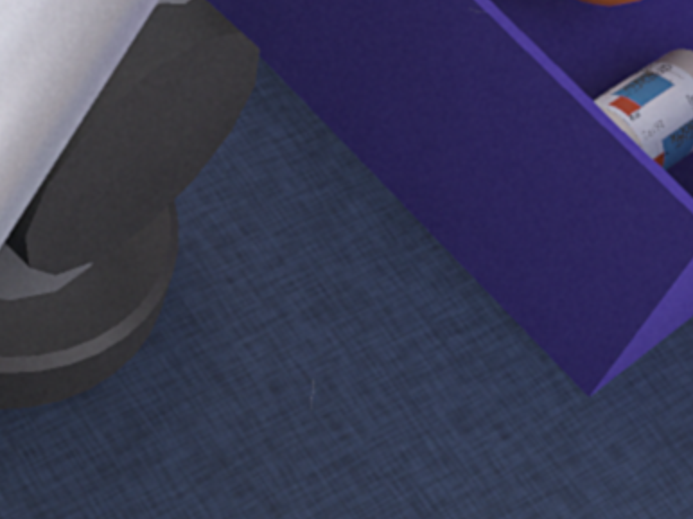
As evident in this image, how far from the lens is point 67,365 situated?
643 mm

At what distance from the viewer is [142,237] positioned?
0.676m

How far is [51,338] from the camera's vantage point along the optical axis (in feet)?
2.107

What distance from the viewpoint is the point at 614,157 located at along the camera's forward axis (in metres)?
0.654
